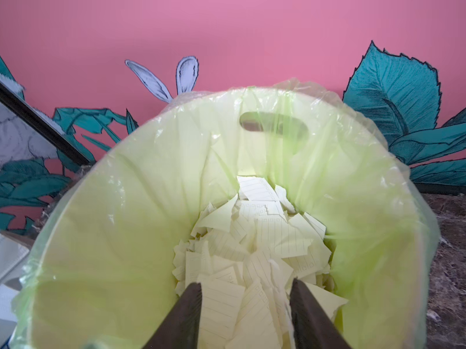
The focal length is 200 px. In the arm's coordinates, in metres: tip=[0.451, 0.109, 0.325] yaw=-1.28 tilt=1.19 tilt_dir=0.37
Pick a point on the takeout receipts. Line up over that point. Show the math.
Takeout receipts: pixel (257, 241)
Spot straight below the gripper: (270, 328)
Offset right in the image ≈ -0.013 m
Offset up in the image ≈ 0.102 m
Image right, in the arm's axes = (cos(yaw), sin(yaw)) = (cos(-1.28), sin(-1.28)) = (0.287, -0.958)
Image up, in the arm's axes = (-sin(yaw), cos(yaw)) = (0.958, 0.287)
Move = offset right × image right + offset up × image up = -0.013 × (0.287, -0.958) + 0.102 × (0.958, 0.287) = (0.094, 0.042) m
New position = tip + move = (0.451, 0.109) + (0.094, 0.042) = (0.545, 0.151) m
Distance to move = √(0.094² + 0.042²) = 0.103 m
Already lined up (within 0.02 m)? 0.103 ≥ 0.02, so no
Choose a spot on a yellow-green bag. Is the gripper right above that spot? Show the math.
Yellow-green bag: pixel (147, 187)
Spot straight below the gripper: (270, 328)
Offset right in the image ≈ -0.131 m
Offset up in the image ≈ 0.126 m
Image right, in the arm's axes = (cos(yaw), sin(yaw)) = (cos(-1.28), sin(-1.28)) = (0.287, -0.958)
Image up, in the arm's axes = (-sin(yaw), cos(yaw)) = (0.958, 0.287)
Move = offset right × image right + offset up × image up = -0.131 × (0.287, -0.958) + 0.126 × (0.958, 0.287) = (0.083, 0.162) m
New position = tip + move = (0.451, 0.109) + (0.083, 0.162) = (0.534, 0.271) m
Distance to move = √(0.083² + 0.162²) = 0.182 m
Lined up (within 0.02 m)? 0.182 ≥ 0.02, so no
